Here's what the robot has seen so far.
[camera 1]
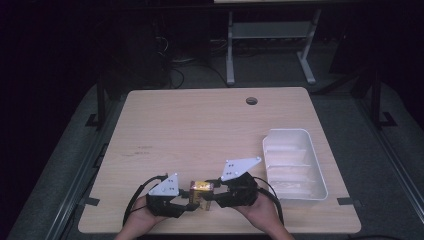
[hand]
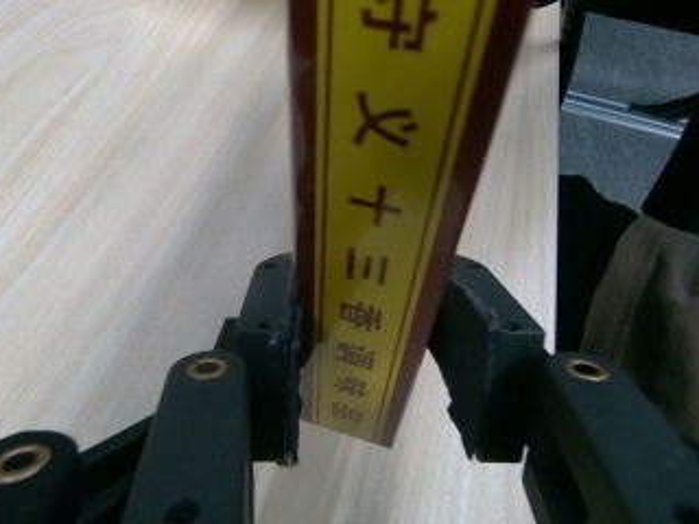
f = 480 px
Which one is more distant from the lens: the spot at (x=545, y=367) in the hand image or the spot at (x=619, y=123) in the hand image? The spot at (x=619, y=123) in the hand image.
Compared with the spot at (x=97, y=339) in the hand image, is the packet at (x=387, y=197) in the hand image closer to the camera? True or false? True.
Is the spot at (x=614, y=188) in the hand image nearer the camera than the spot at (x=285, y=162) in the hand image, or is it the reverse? The spot at (x=285, y=162) in the hand image.
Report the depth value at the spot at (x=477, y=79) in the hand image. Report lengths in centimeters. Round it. 5 centimeters.
